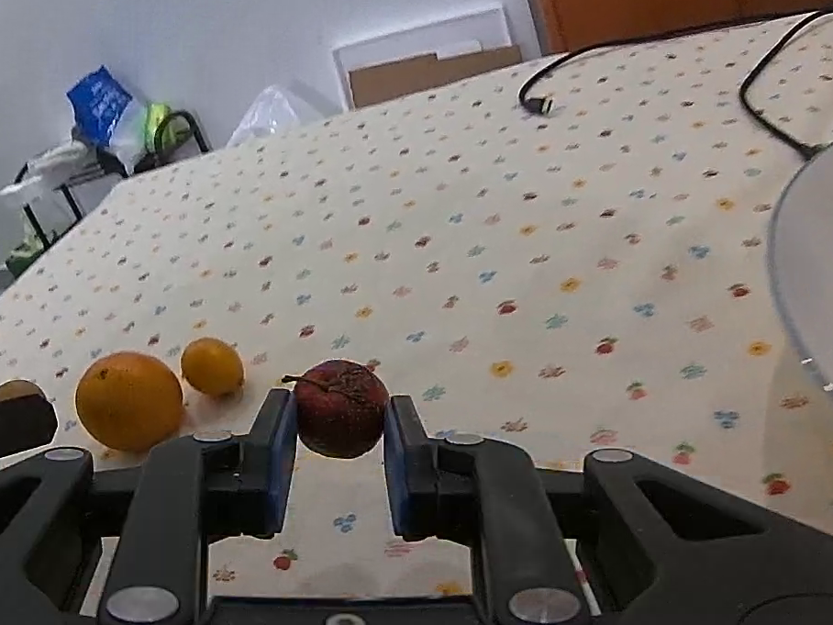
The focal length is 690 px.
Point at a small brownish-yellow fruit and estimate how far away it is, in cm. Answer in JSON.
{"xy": [129, 397], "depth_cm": 24.2}
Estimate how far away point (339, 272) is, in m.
0.324
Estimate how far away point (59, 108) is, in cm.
203.0
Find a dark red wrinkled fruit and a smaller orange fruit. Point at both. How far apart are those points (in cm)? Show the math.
Dark red wrinkled fruit: pixel (338, 397), depth ≈ 13.6 cm
Smaller orange fruit: pixel (211, 364), depth ≈ 26.2 cm
Difference across the image ≈ 5.3 cm
Depth difference = 26.2 - 13.6 = 12.6 cm
Total distance = √(difference across the image² + depth difference²) = √(5.3² + 12.6²) = 13.7 cm
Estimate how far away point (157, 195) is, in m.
0.531
